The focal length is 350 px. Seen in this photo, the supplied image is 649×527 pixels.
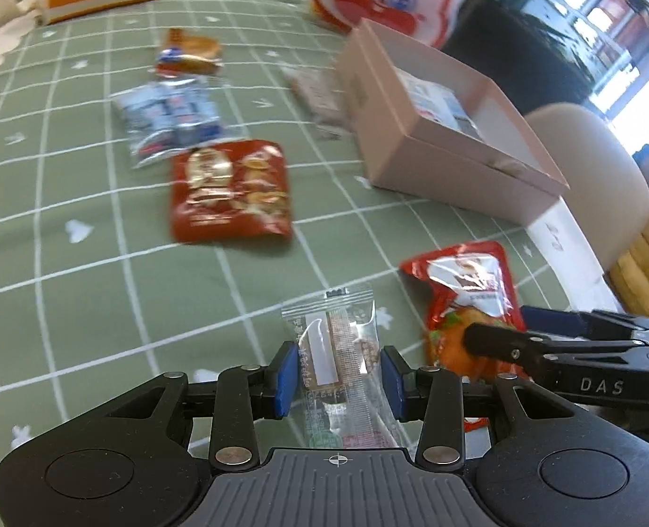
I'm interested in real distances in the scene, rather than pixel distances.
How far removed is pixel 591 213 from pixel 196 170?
771 mm

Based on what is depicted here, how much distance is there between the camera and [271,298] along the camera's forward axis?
0.180 metres

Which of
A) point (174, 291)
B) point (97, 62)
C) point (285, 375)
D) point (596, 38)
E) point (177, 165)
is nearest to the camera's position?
point (285, 375)

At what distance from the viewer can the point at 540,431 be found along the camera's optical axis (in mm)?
61

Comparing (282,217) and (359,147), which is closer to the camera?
(282,217)

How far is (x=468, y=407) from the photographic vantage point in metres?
0.088

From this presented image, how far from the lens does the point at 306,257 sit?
0.202m

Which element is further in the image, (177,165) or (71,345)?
(177,165)

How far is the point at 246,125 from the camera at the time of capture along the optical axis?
0.246 meters

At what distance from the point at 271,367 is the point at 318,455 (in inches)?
1.97

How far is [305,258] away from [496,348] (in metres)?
0.118

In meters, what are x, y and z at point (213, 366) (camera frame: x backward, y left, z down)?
(-0.150, 0.051, 0.046)

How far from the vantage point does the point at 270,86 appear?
28.7 centimetres

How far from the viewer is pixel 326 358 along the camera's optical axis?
141 mm

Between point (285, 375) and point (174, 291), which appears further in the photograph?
point (174, 291)

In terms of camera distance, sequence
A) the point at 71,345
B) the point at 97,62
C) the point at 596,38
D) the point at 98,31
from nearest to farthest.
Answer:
the point at 71,345 → the point at 97,62 → the point at 98,31 → the point at 596,38

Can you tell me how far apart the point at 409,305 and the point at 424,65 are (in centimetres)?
30.6

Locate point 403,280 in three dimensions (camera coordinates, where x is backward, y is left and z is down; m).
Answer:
(-0.220, -0.050, 0.011)

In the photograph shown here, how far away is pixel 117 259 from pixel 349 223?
14.4cm

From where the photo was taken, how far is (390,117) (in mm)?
236

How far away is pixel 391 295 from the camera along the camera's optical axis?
0.691 ft

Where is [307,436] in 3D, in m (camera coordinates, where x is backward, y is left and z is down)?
(-0.137, 0.008, 0.073)

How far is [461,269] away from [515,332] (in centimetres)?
6.6
